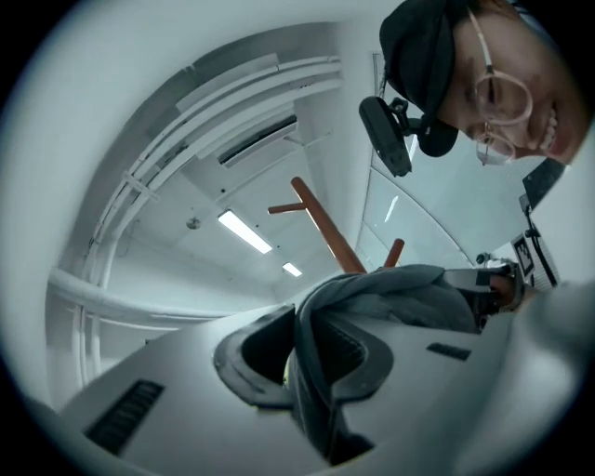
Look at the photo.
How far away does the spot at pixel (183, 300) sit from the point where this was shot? Measured from the camera, the spot at pixel (183, 300) is 1.53 metres away.
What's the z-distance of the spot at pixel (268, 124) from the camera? In camera coordinates, the spot at pixel (268, 124) has a depth of 1.04 metres.
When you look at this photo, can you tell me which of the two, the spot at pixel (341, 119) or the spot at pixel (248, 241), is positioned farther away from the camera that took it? Between the spot at pixel (341, 119) and the spot at pixel (248, 241), the object deeper in the scene is the spot at pixel (248, 241).
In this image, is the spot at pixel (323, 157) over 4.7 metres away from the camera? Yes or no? no
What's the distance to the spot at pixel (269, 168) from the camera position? The z-distance from the camera to the spot at pixel (269, 168) is 1.78 metres.
